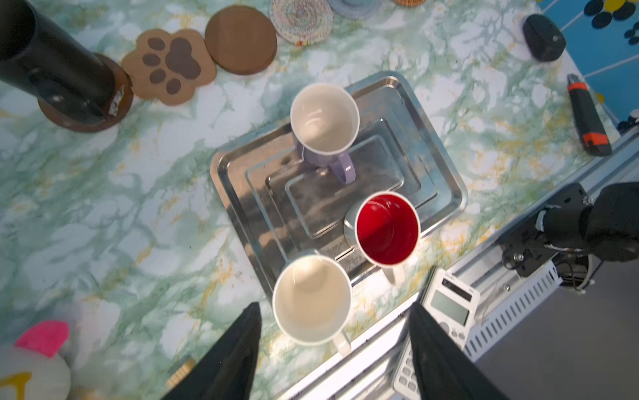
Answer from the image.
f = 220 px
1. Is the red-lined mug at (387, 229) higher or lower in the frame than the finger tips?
Higher.
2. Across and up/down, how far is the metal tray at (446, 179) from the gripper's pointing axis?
Right by 19.7 centimeters, down by 7.3 centimeters.
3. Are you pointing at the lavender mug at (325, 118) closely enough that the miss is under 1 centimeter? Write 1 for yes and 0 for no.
0
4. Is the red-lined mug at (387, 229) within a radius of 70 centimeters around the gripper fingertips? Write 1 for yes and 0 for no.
1
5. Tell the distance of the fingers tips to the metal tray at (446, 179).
35.3 centimeters.
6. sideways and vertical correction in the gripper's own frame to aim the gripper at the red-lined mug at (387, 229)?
Right by 8.9 centimeters, down by 12.2 centimeters.
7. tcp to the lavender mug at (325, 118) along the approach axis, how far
28.4 centimeters.
